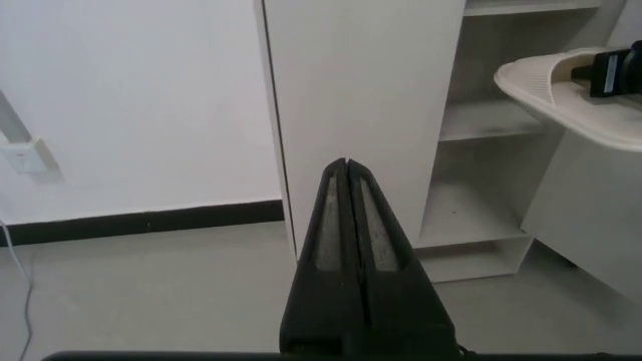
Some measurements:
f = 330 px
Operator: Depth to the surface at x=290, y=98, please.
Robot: 43.7 centimetres
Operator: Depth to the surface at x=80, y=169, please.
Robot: 76.7 centimetres
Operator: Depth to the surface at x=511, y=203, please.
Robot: 71.9 centimetres
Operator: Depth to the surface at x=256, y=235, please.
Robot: 85.5 centimetres
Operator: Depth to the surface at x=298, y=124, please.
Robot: 46.1 centimetres
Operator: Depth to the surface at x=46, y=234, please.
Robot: 84.7 centimetres
